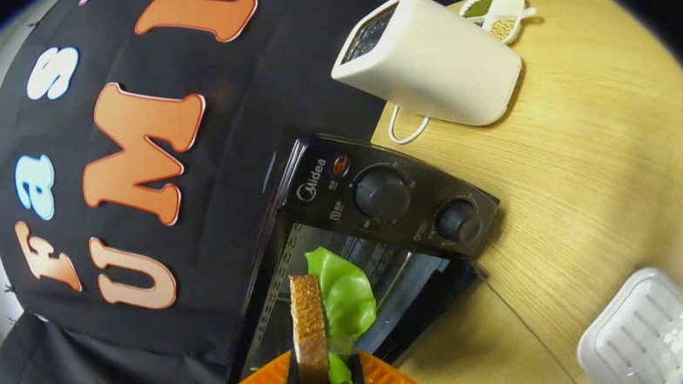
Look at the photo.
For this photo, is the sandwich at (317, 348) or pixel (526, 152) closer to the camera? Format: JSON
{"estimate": "sandwich at (317, 348)"}

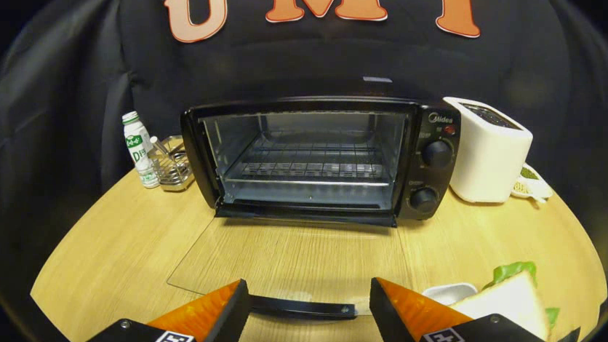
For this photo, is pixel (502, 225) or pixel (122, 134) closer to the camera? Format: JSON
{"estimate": "pixel (502, 225)"}

